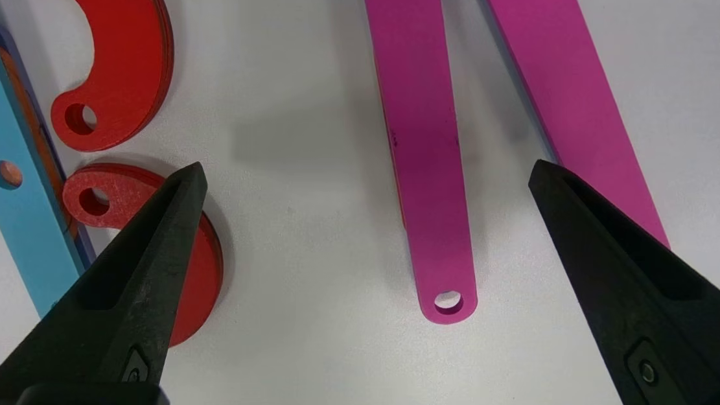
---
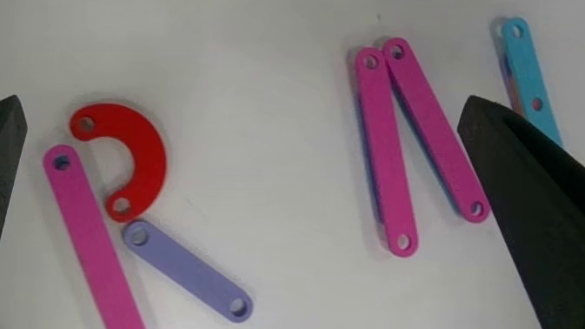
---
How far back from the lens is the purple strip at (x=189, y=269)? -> 12.5 inches.
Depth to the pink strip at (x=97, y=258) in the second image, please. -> 11.6 inches.
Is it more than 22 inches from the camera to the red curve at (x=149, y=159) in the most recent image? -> No.
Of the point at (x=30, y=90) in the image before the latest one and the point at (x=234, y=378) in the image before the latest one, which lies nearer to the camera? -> The point at (x=30, y=90) in the image before the latest one.
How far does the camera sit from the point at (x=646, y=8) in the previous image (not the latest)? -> 4.9 inches.
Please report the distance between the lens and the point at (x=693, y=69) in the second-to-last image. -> 5.2 inches.
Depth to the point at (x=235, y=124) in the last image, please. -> 13.2 inches.
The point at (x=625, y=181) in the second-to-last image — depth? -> 5.2 inches.
